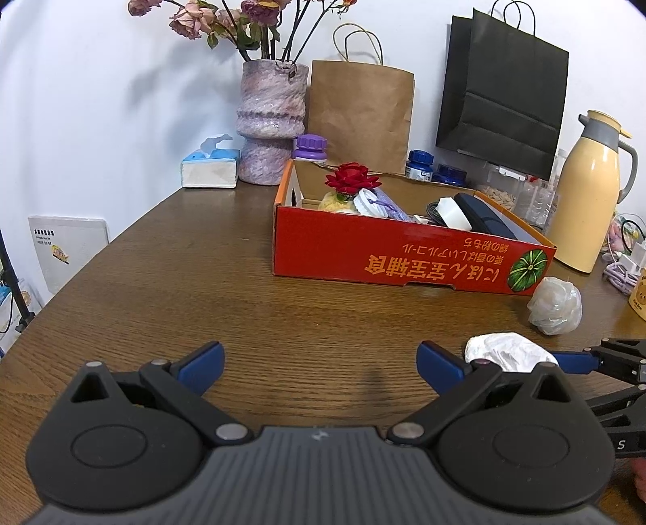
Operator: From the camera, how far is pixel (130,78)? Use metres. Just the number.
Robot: 0.509
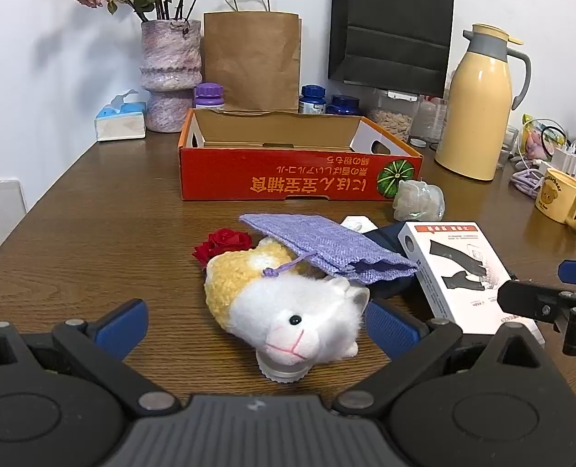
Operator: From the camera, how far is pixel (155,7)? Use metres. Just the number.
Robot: 0.510
